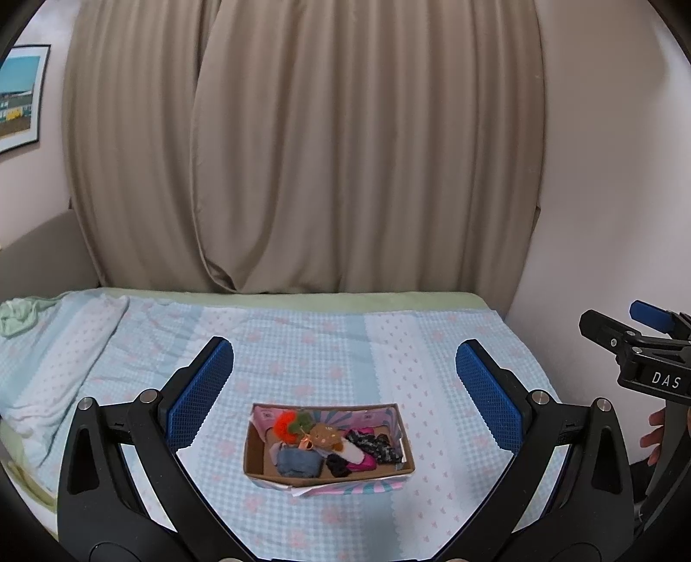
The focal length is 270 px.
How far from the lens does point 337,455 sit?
1.484 feet

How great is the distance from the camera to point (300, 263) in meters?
0.983

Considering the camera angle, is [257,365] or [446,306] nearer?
[257,365]

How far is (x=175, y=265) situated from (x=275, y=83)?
804 millimetres

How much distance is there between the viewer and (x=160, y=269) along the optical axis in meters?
0.959

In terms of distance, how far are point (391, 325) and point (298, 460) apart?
1.824ft

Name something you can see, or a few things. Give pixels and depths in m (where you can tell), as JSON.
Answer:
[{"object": "small cardboard box", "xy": [255, 449], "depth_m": 0.432}, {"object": "crumpled green cloth", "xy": [17, 313]}, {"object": "brown plush", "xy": [324, 434], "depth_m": 0.480}, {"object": "bed", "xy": [345, 346], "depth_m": 0.799}]

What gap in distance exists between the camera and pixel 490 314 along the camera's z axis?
37.16 inches

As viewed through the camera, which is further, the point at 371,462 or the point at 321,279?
the point at 321,279

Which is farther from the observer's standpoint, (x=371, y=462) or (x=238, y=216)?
(x=238, y=216)

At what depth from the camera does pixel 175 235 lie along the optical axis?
89.3cm

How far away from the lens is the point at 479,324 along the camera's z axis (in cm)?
89.8

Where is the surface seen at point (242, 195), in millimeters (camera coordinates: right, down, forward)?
(-352, -254, 848)

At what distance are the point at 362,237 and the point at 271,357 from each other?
538mm

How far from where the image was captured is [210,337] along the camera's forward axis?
2.545 feet

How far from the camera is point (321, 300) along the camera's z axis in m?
1.014

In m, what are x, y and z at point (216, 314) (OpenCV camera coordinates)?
(-0.469, 0.164, 0.885)

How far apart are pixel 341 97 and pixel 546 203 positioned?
35.94 inches
